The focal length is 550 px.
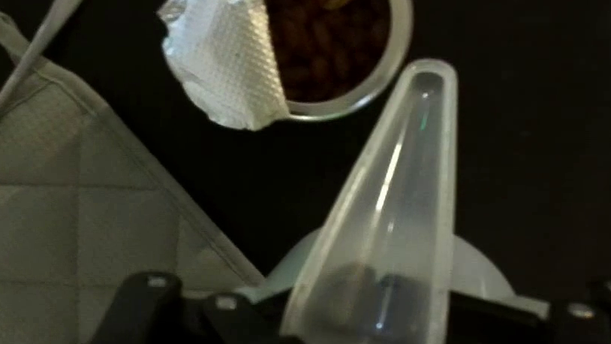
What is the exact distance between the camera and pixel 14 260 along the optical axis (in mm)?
276

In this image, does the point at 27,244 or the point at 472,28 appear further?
the point at 472,28

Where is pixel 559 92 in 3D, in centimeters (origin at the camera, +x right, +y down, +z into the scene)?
(13.6, -4.2, 31.7)

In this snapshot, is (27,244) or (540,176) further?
(540,176)

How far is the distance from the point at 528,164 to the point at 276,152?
0.457 ft

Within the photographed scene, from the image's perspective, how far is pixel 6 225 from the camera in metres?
0.274

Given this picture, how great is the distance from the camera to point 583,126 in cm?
32.0

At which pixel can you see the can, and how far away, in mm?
[401,17], 247 mm

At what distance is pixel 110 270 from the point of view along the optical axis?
28.2 cm

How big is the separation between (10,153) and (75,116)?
0.128 feet

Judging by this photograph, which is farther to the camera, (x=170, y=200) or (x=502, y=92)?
(x=502, y=92)

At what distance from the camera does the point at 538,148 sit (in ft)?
1.047

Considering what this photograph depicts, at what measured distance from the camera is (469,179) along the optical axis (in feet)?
1.040

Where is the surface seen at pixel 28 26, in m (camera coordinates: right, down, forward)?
(-0.146, -0.077, 0.284)

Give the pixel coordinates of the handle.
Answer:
(399, 200)

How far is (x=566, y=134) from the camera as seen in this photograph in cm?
32.0

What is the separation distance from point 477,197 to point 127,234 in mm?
194

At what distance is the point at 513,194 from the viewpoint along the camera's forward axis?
32.0 centimetres
